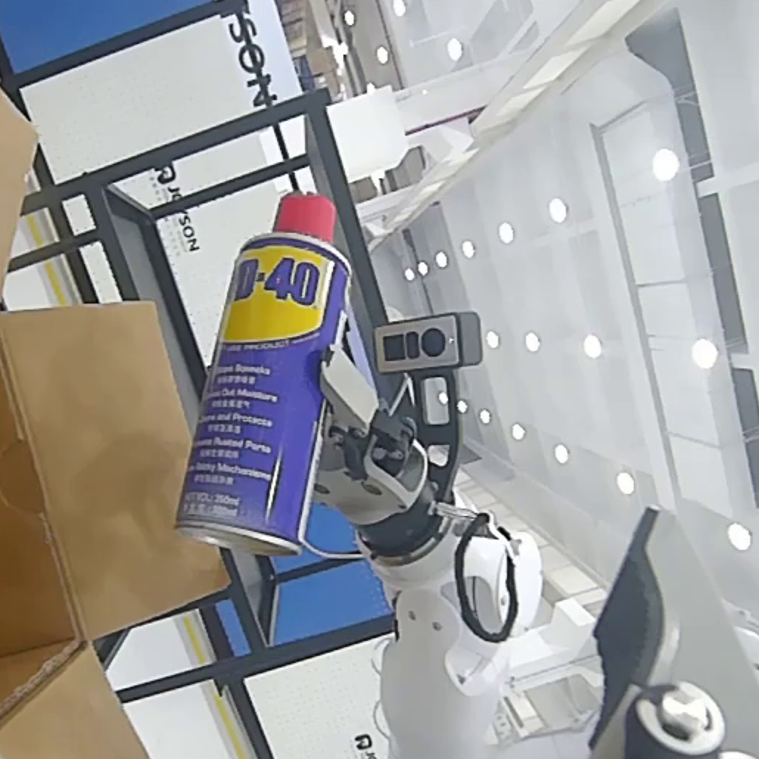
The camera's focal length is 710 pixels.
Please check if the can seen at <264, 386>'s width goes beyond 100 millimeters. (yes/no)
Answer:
no
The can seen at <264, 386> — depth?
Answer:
Looks like 34.5 centimeters.
